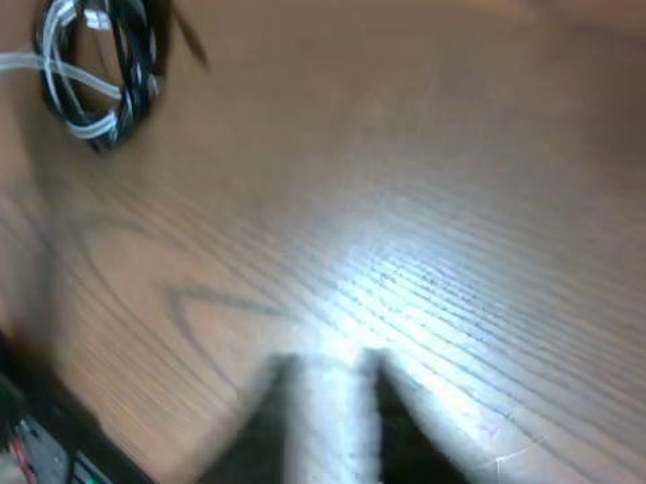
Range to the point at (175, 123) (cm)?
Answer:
28
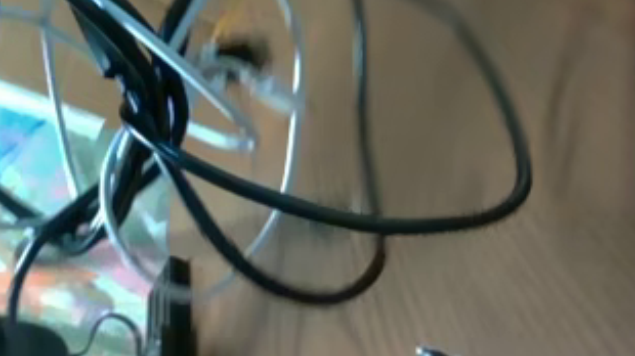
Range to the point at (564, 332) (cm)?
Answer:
24
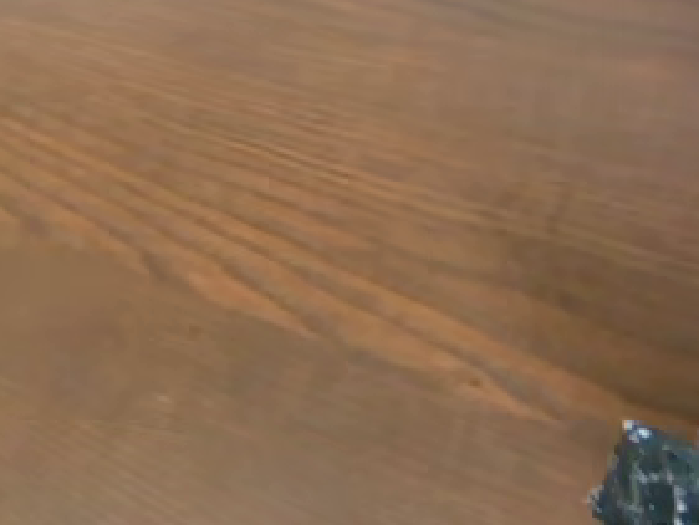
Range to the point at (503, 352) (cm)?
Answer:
36
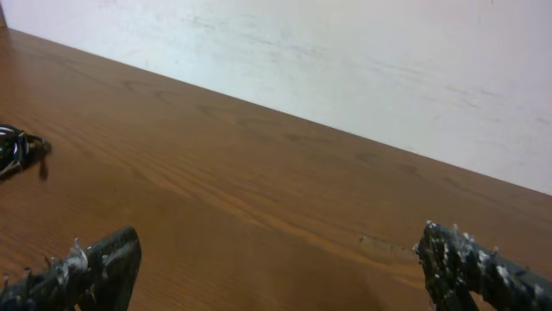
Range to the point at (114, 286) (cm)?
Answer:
8
